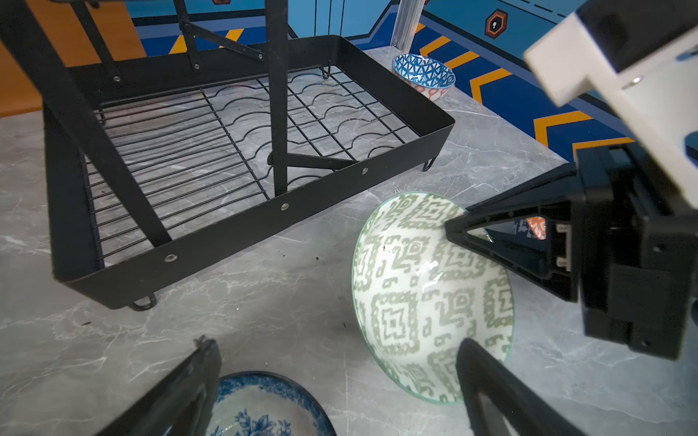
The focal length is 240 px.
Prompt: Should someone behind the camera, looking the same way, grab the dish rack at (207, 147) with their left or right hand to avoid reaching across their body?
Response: left

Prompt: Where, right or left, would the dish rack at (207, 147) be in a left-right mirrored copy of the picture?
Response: right

